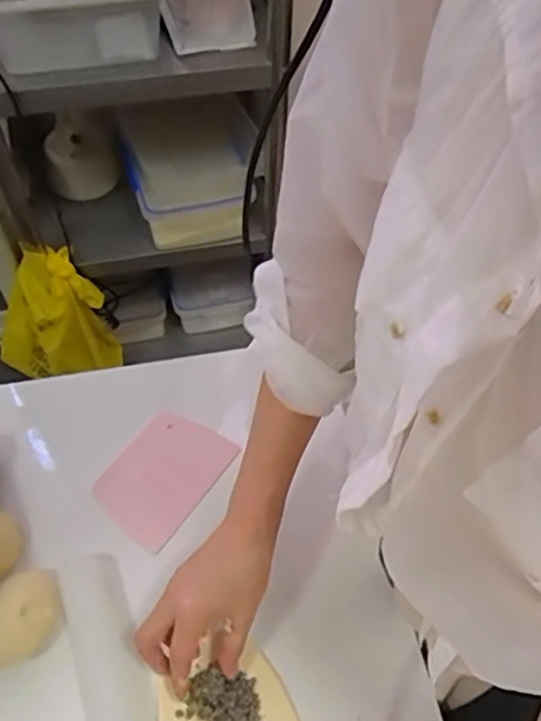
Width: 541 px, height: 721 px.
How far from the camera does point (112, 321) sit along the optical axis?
1.404m

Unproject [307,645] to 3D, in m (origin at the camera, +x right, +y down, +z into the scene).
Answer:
(0.030, 0.233, 0.515)

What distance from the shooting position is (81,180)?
1.335 meters

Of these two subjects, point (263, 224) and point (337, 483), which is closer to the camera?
point (337, 483)

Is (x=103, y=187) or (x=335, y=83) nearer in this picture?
(x=335, y=83)

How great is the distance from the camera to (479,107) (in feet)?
0.743

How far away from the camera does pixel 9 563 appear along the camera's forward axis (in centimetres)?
54.6

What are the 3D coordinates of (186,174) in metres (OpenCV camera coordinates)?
(-0.152, -0.335, 1.168)

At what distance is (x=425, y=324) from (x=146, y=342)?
1349 millimetres

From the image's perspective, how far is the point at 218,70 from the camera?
104.4 centimetres

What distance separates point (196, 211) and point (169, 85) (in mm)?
227

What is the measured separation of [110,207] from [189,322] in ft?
1.083

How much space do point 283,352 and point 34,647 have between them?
306 millimetres

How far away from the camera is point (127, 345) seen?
4.942 feet

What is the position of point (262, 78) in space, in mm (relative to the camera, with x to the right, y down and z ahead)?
(-13, -458, 1061)

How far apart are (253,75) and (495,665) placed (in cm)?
96.8

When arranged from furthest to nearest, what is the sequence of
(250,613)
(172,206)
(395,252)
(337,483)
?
1. (172,206)
2. (337,483)
3. (250,613)
4. (395,252)

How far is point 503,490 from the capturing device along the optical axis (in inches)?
10.15

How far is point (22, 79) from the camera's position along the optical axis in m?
0.946

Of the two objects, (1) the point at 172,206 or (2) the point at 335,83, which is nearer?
(2) the point at 335,83

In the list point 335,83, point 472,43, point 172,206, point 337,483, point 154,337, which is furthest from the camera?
point 154,337

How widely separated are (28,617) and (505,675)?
0.360 m

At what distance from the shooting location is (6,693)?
1.610 feet
